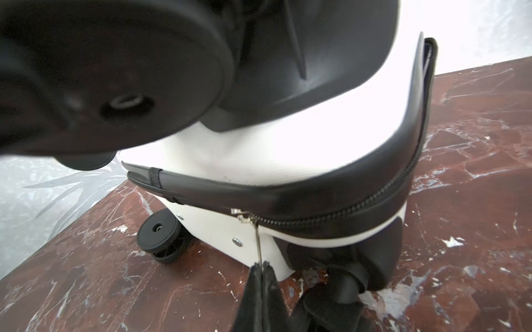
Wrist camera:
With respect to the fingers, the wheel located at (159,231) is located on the left.
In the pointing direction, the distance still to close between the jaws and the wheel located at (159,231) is 5.2 in.
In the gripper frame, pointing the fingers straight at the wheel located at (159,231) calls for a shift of 5.2 in left and 4.0 in down.
